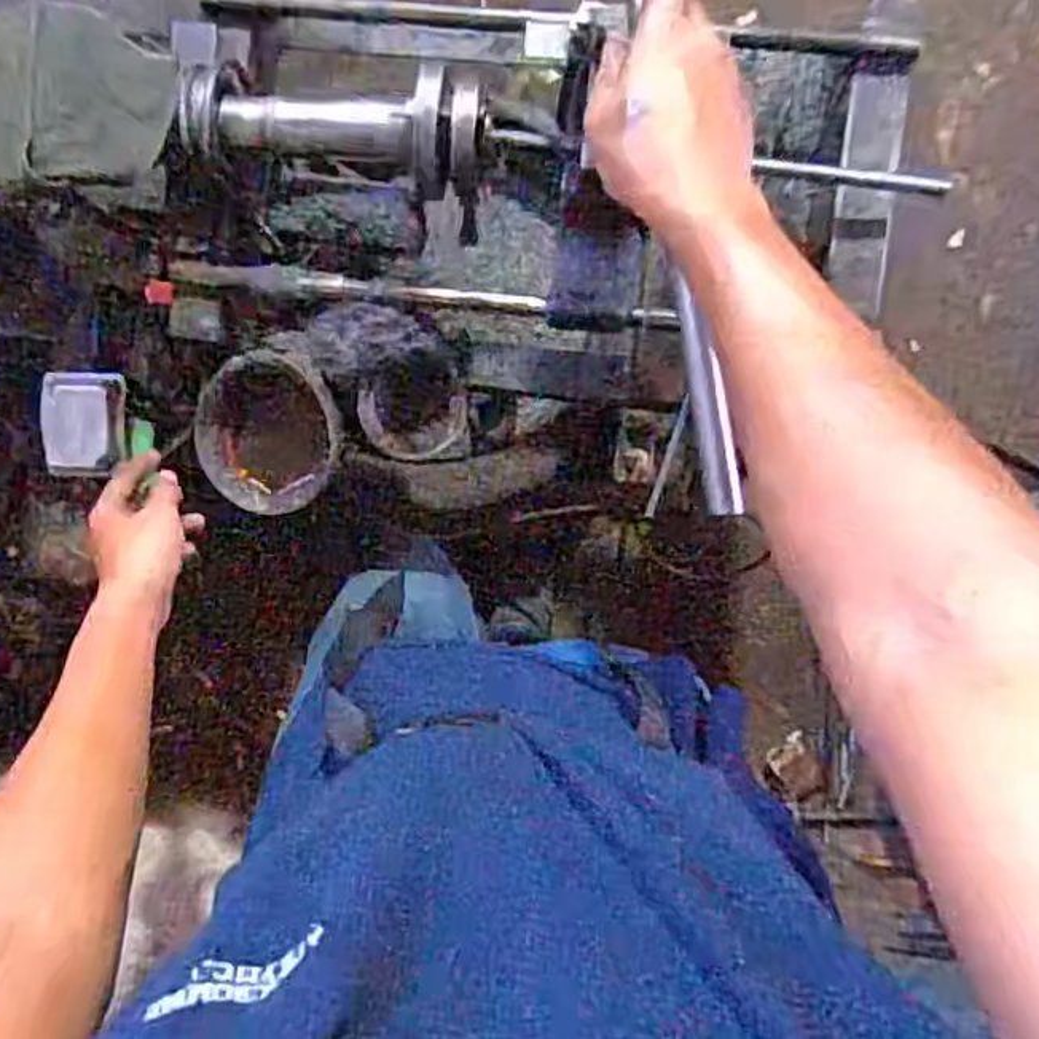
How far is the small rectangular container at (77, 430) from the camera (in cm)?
78.0
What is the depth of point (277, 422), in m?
0.725
